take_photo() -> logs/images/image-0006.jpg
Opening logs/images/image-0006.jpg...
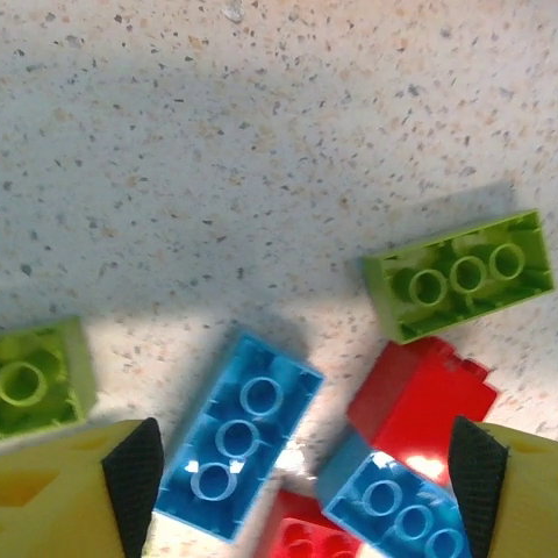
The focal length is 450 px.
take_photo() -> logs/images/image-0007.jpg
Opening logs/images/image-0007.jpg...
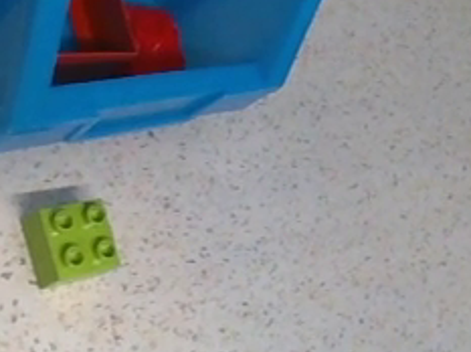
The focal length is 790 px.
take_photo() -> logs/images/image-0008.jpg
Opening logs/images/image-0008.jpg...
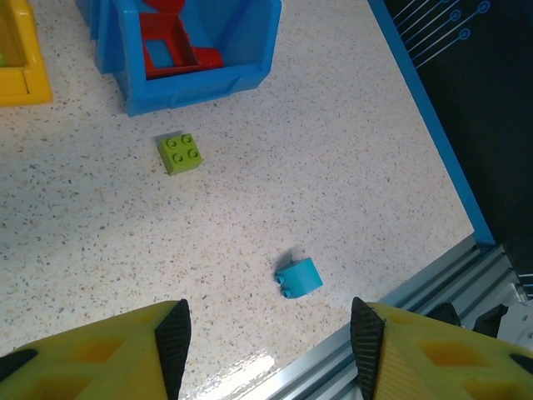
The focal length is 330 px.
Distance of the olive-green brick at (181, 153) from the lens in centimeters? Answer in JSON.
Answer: {"estimate_cm": 31.3}
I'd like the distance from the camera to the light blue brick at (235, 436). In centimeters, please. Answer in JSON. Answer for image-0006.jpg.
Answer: {"estimate_cm": 15.3}
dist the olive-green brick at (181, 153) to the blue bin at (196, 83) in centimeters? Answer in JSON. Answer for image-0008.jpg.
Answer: {"estimate_cm": 6.7}
